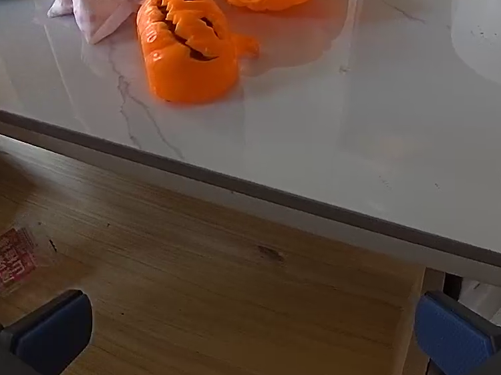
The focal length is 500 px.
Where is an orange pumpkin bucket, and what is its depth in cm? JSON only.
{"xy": [191, 49], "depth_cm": 18.7}
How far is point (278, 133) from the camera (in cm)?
18.6
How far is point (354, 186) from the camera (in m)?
0.171
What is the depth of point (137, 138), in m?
0.185
